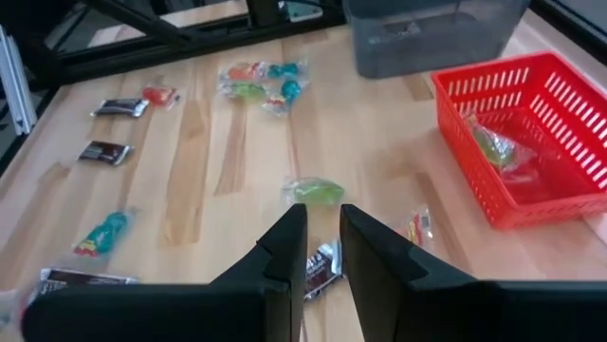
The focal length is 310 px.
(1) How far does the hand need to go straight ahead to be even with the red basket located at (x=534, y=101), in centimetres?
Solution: Estimated 20.7 cm.
